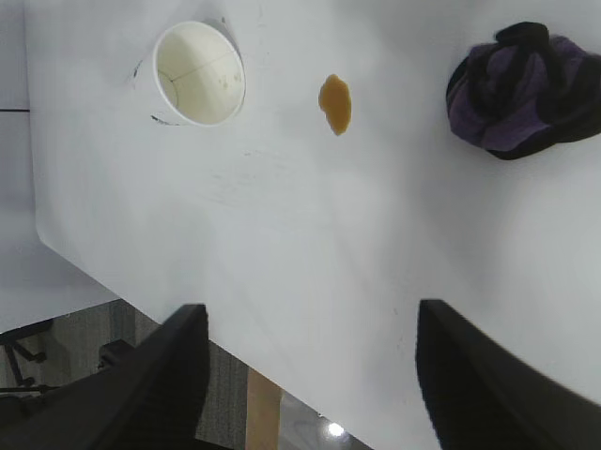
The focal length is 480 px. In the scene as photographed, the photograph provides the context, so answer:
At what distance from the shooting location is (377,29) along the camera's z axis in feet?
1.128

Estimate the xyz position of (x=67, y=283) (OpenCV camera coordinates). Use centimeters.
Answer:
(-43.7, 12.8, 89.8)

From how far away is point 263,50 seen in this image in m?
0.413

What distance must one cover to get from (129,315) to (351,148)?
209.4 centimetres

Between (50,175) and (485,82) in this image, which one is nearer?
(485,82)

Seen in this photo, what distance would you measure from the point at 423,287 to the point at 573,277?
0.305ft

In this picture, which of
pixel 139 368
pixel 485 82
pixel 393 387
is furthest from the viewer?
pixel 393 387

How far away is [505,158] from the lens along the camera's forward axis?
28.6cm

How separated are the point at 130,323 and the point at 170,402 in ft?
7.565

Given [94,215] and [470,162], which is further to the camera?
[94,215]

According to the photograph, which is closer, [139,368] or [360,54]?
[139,368]

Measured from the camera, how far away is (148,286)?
0.551m

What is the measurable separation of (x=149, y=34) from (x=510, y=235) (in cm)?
41.1

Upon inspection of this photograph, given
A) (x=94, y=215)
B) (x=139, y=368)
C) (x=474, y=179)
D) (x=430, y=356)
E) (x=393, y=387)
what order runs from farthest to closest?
(x=94, y=215), (x=393, y=387), (x=474, y=179), (x=430, y=356), (x=139, y=368)

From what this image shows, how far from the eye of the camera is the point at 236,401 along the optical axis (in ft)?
5.549

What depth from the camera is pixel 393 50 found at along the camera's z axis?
0.337 meters

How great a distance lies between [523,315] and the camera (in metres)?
0.299

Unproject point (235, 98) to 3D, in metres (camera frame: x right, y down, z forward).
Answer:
(-0.062, -0.105, 0.439)

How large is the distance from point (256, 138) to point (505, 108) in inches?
9.02

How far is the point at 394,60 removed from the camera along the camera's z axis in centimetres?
33.8

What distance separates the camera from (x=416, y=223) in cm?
33.8

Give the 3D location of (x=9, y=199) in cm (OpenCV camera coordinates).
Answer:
(-47.2, -2.4, 78.1)

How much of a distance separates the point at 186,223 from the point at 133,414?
0.436m
